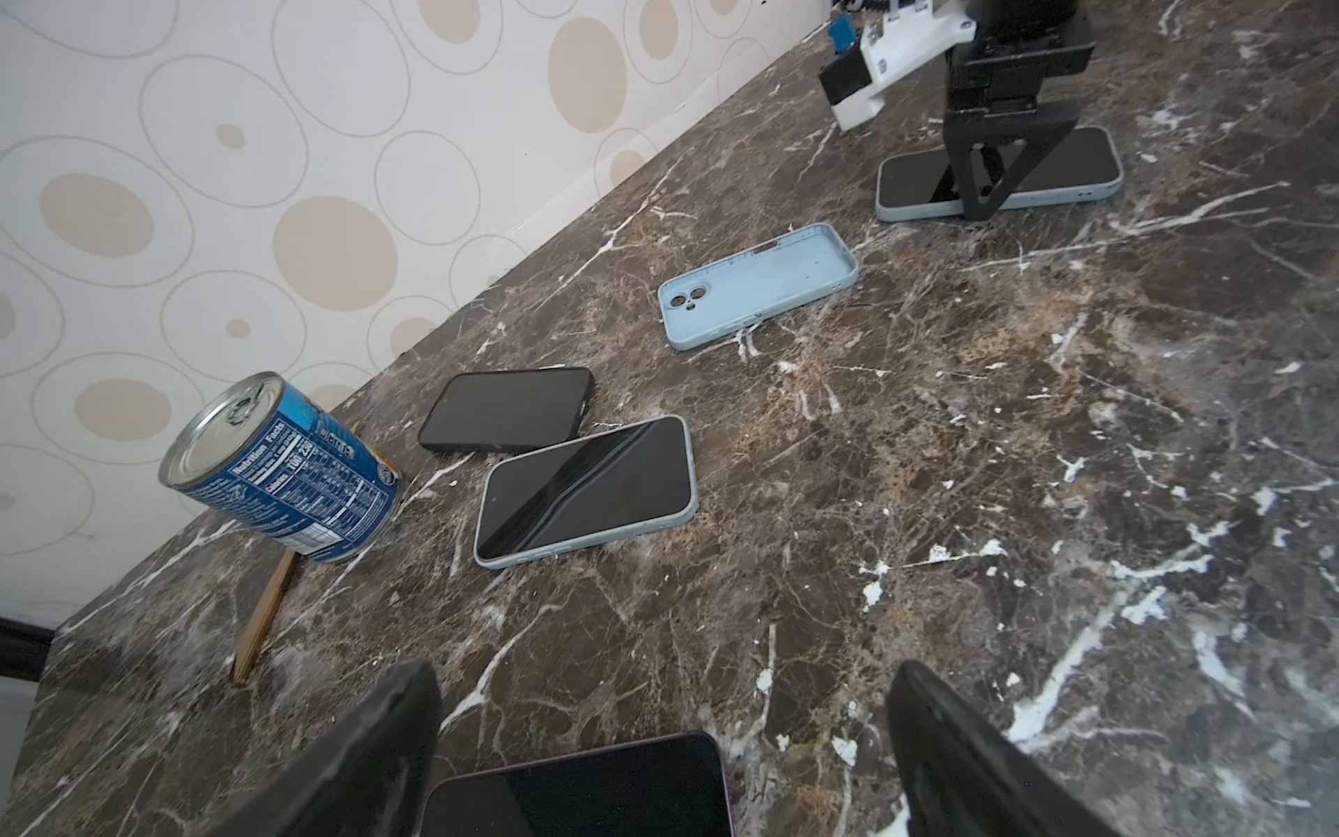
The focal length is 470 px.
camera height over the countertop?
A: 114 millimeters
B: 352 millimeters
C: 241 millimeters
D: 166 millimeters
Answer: C
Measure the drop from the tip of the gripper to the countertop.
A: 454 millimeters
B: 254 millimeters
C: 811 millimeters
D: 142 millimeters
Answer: D
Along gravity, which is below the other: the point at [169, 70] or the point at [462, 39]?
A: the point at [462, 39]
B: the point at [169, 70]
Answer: A
